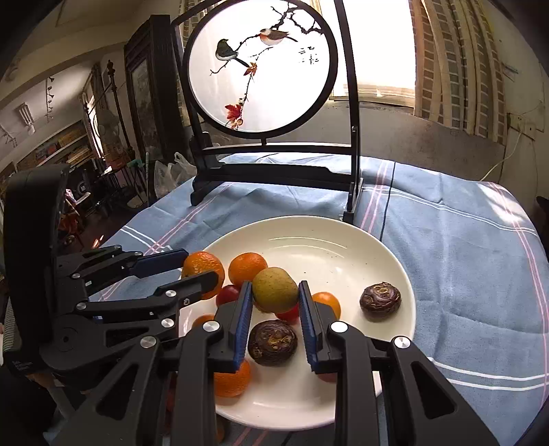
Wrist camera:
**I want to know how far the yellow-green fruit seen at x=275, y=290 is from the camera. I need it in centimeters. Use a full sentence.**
Relative to the camera, the yellow-green fruit seen at x=275, y=290 sits at a depth of 11 centimeters.

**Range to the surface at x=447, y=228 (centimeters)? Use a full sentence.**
From where the picture was taken, the surface at x=447, y=228 is about 27 centimeters away.

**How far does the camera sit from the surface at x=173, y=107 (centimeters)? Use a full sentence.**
In this image, the depth of the surface at x=173, y=107 is roughly 119 centimeters.

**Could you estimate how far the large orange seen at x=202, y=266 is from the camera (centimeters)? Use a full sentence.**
The estimated depth of the large orange seen at x=202, y=266 from the camera is 17 centimeters.

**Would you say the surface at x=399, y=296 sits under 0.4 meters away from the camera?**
Yes.

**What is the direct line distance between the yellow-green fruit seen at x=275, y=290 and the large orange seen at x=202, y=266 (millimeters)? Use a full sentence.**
Going straight from the yellow-green fruit seen at x=275, y=290 to the large orange seen at x=202, y=266 covers 84 millimeters.

